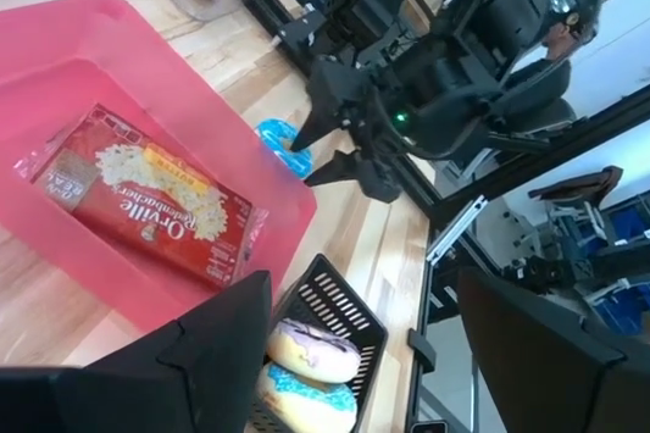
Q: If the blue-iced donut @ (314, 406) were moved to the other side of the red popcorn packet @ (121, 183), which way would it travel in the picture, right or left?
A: Left.
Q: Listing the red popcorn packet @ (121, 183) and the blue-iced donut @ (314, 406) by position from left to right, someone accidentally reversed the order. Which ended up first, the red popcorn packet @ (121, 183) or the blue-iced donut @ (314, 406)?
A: The blue-iced donut.
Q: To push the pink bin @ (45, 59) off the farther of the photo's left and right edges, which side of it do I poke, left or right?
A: Left.
